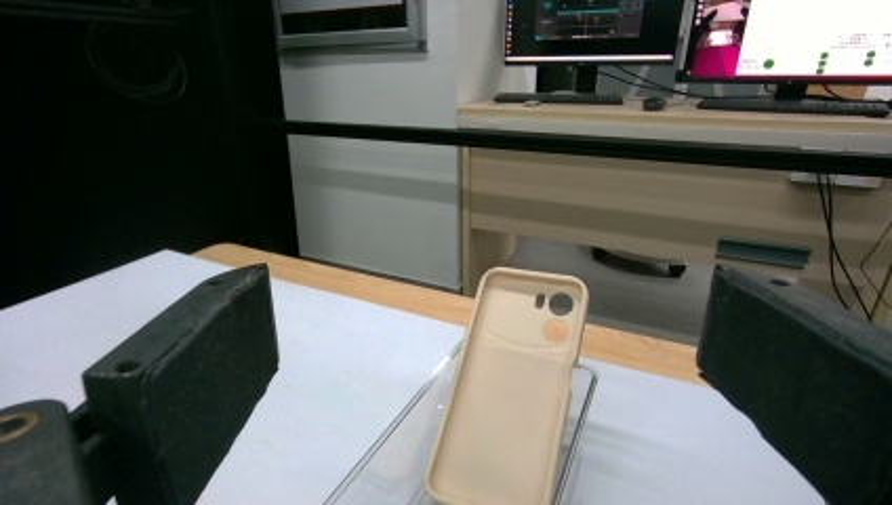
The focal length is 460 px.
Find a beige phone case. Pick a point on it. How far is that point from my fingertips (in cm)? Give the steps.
Where the fingertips would meet: at (480, 278), depth ≈ 11.2 cm
Beige phone case: at (497, 449), depth ≈ 29.3 cm
Ahead = object depth - fingertip depth = 29.3 - 11.2 = 18.1 cm
Right of the fingertips ≈ 2.5 cm
Down from the fingertips ≈ 12.1 cm
Total distance = √(ahead² + right² + down²) = √(18.1² + 2.5² + 12.1²) = 21.9 cm
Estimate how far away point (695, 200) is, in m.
1.276
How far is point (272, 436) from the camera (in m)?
0.350
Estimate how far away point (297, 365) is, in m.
0.433
